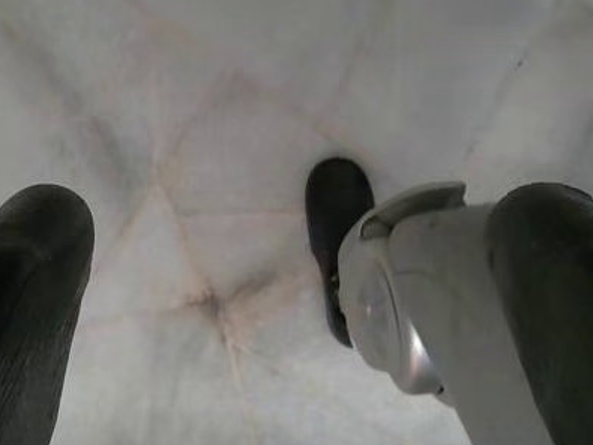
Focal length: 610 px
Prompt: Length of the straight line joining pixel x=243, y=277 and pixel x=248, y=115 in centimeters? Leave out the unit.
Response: 16.2

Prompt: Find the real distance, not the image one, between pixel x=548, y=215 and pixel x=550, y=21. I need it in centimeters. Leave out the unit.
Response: 57.9

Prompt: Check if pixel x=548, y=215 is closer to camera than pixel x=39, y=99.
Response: Yes.

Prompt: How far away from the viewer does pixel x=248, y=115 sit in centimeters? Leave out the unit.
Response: 59.9

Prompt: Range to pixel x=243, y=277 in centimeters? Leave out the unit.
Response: 61.8

